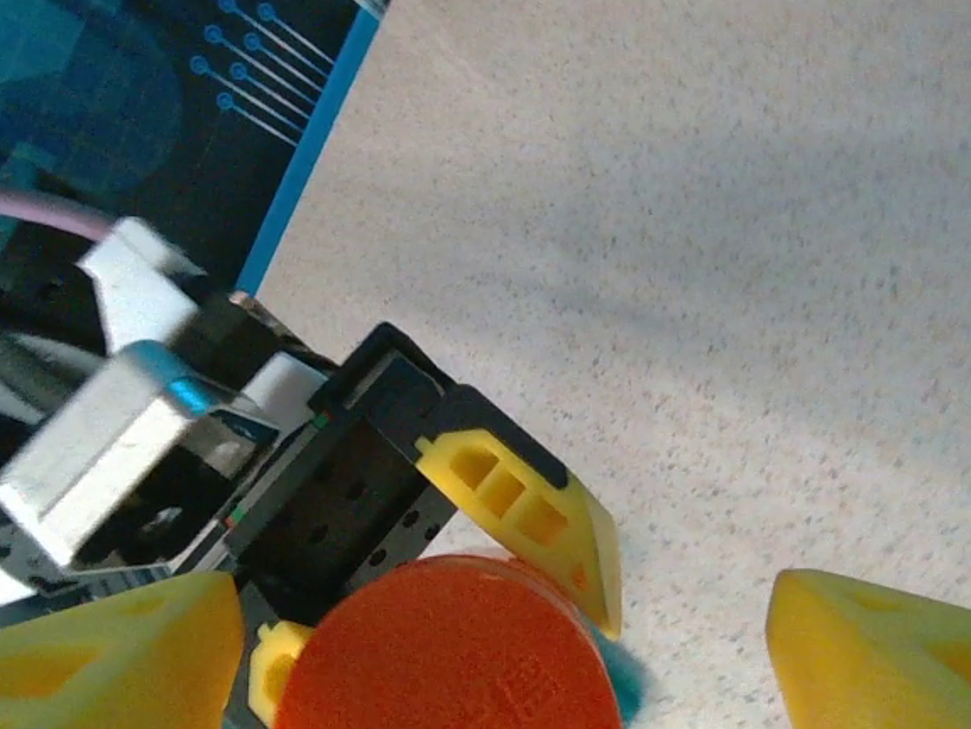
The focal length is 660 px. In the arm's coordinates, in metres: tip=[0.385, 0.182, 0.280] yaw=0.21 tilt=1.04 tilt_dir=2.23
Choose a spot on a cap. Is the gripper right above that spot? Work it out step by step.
Cap: at (442, 674)
Spot straight below the gripper: (505, 604)
Gap right in the image ~ -0.009 m
Gap up in the image ~ -0.009 m
Image right, in the arm's axes = (cos(yaw), sin(yaw)) = (cos(0.21), sin(0.21)) = (0.978, 0.208)
Image up, in the arm's axes = (-sin(yaw), cos(yaw)) = (-0.208, 0.978)
Move = gap right * image right + gap up * image up = -0.009 * (0.978, 0.208) + (-0.009) * (-0.208, 0.978) = (-0.007, -0.011) m
Goal = tip + move = (0.385, 0.182) + (-0.007, -0.011) = (0.378, 0.171) m
Distance to move = sqrt((-0.007)**2 + (-0.011)**2) = 0.013 m
Lined up (within 0.02 m)? 0.013 < 0.02, so yes
